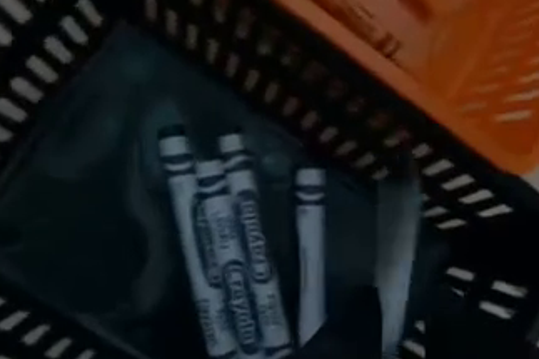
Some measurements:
(1) The grey crayon located at <176, 161> left of the gripper? Write 1 for yes and 0 for no.
Solution: 1
(2) How much more must the gripper move forward for its fingers to be level with the grey crayon located at <176, 161>? Use metres. Roughly is fine.
Solution: 0.06
